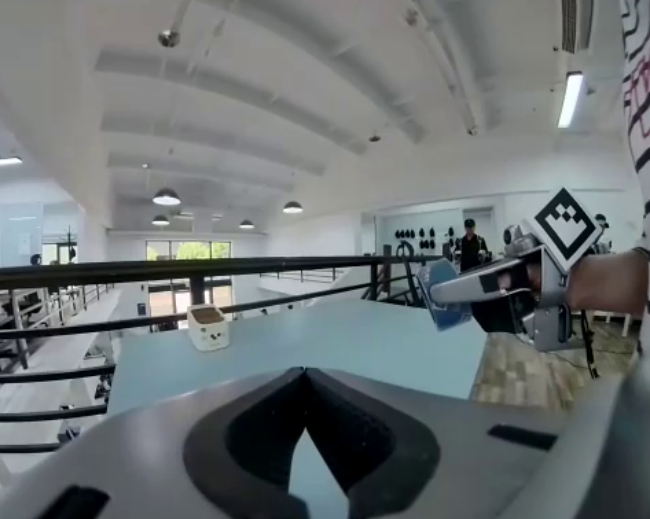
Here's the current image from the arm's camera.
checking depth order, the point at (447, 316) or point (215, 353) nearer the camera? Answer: the point at (447, 316)
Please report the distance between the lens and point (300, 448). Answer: 0.23 meters
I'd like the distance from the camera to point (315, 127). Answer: 4.15 meters
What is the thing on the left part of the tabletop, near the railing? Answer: It is a small white container with dark markings that look like a face on its front.
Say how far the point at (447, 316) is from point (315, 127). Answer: 4.94 meters
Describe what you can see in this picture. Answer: A pale blue table stands beside black railings in a bright, white-walled hall, with a small white container on it, a person's arm with a gripper device reaching in from the right, and someone in dark clothes in the background.
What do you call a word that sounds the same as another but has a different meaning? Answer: It is called a homophone.
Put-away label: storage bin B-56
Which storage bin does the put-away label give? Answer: Bin B-56
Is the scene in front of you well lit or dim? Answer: The scene is brightly lit, with daylight from the windows and some ceiling lights.
